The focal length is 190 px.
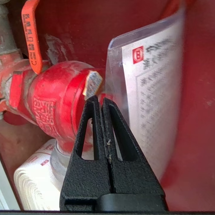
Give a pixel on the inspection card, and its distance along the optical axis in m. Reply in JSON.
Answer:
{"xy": [155, 89], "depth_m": 0.167}

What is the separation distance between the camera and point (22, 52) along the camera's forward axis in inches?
12.87

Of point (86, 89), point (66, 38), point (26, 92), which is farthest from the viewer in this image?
point (66, 38)

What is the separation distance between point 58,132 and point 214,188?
22.6 cm

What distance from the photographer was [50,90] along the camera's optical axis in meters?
0.214

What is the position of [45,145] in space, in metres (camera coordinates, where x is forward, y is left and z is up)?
(0.397, 0.129, -0.080)

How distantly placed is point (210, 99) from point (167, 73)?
0.083 meters

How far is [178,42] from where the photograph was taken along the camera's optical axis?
199 mm

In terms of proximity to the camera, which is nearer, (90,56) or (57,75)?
(57,75)

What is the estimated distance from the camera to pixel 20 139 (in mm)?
379

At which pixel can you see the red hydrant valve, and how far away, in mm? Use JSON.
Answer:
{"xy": [53, 98], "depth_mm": 209}

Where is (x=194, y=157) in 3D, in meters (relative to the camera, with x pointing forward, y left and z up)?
(0.279, -0.117, -0.068)

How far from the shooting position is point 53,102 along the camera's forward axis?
20.7 centimetres

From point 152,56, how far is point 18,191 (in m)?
0.370

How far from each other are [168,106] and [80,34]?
180mm

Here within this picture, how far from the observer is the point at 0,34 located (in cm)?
27.6

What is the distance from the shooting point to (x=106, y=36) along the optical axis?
278mm

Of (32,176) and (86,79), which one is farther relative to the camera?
(32,176)

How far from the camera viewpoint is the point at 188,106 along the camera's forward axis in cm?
25.1
